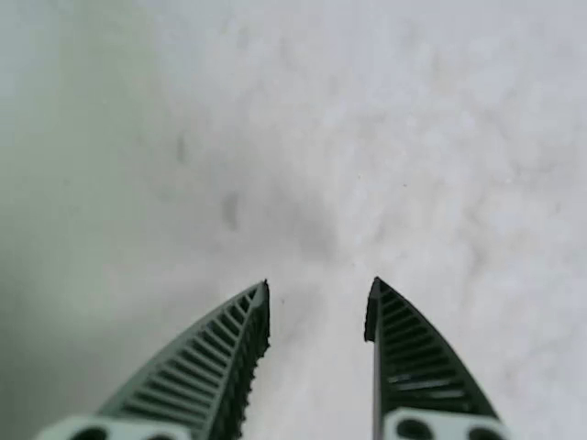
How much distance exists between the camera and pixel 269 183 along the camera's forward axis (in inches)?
5.11

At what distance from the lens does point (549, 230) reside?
12.7cm

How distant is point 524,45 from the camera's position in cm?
11.8

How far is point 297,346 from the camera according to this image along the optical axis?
140mm

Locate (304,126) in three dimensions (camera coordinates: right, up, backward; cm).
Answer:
(0.6, 2.7, -12.6)

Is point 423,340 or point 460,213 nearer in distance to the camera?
point 423,340

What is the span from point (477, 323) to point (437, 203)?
41mm

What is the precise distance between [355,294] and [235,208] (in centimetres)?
4.8

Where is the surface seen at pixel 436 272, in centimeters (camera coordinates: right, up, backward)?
(4.8, -1.8, -13.1)

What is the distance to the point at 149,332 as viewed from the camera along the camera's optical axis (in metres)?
0.142

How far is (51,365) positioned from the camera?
147mm

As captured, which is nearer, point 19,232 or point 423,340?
point 423,340

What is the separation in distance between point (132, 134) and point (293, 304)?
0.075 metres

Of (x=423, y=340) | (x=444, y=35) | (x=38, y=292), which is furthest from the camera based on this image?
(x=38, y=292)

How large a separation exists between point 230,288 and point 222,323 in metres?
0.032

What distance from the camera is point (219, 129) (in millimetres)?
128

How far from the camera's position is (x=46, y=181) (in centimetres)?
13.3

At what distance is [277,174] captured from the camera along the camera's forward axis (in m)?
0.129

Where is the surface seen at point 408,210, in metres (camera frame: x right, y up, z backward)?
(0.038, 0.002, -0.128)

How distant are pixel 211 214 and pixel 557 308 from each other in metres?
0.113

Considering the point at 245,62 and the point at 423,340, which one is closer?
the point at 423,340

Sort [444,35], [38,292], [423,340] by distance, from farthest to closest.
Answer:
[38,292] > [444,35] > [423,340]

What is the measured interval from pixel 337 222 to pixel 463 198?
3.8 centimetres
